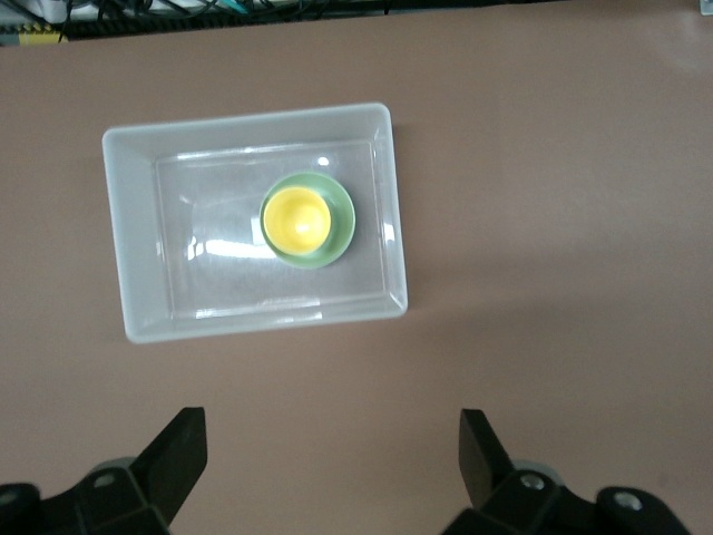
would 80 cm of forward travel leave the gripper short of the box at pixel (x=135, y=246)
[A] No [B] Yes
A
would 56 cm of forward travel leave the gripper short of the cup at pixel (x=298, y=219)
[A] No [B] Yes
A
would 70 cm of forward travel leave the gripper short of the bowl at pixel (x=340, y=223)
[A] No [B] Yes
A
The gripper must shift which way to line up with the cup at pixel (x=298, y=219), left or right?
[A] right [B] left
B
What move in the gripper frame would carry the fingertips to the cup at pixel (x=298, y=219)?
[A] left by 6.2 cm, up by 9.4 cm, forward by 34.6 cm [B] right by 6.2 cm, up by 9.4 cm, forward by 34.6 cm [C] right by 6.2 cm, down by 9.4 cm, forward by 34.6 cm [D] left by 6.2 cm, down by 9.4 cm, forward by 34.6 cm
A
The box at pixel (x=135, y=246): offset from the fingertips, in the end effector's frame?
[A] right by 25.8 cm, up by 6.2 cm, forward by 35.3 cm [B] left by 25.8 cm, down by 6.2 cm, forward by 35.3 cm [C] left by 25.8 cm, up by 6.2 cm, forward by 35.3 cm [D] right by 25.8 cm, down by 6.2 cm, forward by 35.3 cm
C
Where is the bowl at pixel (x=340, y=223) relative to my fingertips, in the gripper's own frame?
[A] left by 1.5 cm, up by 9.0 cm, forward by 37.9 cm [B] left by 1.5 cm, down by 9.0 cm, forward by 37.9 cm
A
